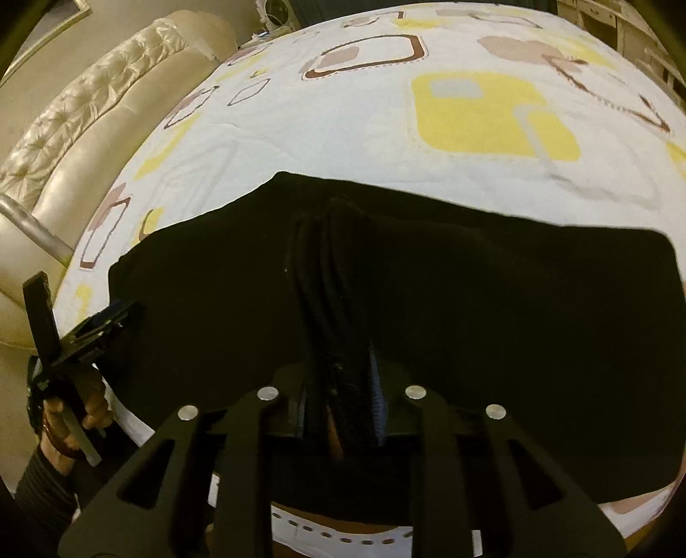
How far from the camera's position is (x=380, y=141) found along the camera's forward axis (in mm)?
231

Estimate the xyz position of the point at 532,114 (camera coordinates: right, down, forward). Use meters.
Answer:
(0.207, -0.177, 0.190)

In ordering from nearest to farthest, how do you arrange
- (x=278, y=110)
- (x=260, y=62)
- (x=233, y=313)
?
(x=233, y=313) → (x=278, y=110) → (x=260, y=62)

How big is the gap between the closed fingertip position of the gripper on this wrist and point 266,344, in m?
0.053

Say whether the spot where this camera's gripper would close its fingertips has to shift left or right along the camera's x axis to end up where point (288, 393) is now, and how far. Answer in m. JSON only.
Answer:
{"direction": "left", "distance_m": 0.018}

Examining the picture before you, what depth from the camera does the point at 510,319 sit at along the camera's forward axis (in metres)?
0.115

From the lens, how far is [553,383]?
0.093m

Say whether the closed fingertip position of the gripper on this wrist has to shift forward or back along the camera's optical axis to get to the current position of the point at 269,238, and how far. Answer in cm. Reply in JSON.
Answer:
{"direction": "forward", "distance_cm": 6.4}

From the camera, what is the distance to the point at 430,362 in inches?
4.72

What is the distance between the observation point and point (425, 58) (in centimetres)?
31.1

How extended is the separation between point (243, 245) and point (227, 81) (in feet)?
2.902

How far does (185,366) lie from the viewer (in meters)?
0.163

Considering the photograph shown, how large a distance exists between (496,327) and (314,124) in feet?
0.973

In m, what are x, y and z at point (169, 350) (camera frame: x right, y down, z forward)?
(-0.141, 0.060, 0.175)

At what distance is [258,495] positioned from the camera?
0.126ft

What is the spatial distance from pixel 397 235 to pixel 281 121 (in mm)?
285

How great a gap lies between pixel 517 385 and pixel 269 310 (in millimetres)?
151

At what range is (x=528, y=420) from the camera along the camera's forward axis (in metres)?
0.089

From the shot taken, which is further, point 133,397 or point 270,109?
point 270,109

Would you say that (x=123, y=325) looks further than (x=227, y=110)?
No

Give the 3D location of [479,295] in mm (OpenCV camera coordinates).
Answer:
(72, 10, 126)

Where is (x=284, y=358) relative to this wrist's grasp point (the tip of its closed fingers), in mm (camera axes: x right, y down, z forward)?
(-35, 11, 16)

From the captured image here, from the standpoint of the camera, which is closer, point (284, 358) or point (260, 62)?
point (284, 358)

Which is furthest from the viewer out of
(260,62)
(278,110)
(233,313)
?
(260,62)

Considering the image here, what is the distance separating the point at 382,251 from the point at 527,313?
0.091 metres

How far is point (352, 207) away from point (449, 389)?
128mm

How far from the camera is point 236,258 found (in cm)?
19.6
